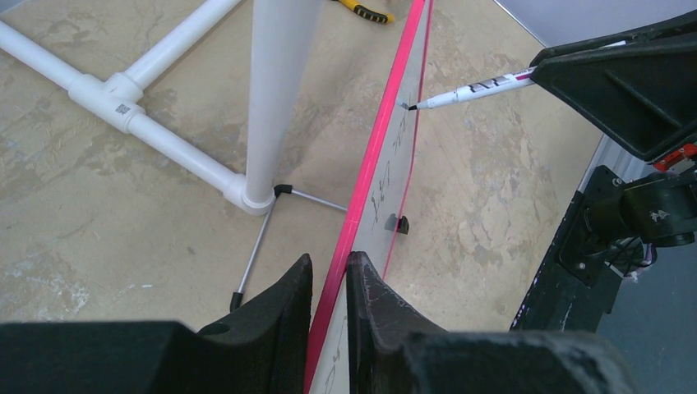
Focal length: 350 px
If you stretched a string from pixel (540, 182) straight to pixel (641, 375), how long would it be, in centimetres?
Straight line: 30.4 cm.
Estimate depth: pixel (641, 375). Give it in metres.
It's about 0.494 m away.
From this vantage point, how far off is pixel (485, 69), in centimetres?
Somewhere near 57.0 cm.
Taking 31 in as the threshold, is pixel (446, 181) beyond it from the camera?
no
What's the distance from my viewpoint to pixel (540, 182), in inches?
Looks like 21.2 in.
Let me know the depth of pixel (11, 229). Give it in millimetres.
That's 340 mm.
